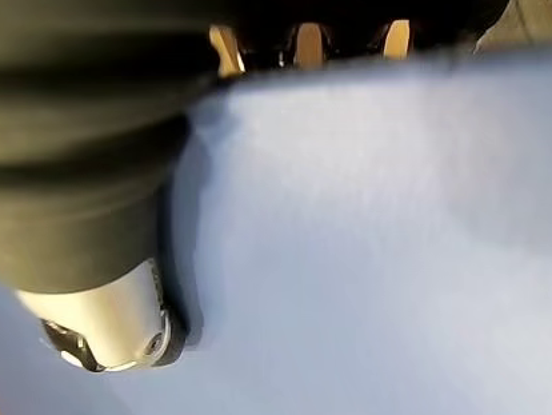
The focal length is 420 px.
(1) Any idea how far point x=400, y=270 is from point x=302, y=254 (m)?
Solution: 0.018 m
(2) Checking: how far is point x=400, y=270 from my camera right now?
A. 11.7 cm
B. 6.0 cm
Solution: B. 6.0 cm
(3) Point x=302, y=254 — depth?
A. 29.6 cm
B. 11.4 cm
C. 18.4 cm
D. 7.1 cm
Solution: D. 7.1 cm
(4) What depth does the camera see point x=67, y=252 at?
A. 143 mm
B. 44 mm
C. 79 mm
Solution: C. 79 mm
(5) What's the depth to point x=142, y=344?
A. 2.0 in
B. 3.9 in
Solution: B. 3.9 in
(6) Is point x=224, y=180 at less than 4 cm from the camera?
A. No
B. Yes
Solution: A. No
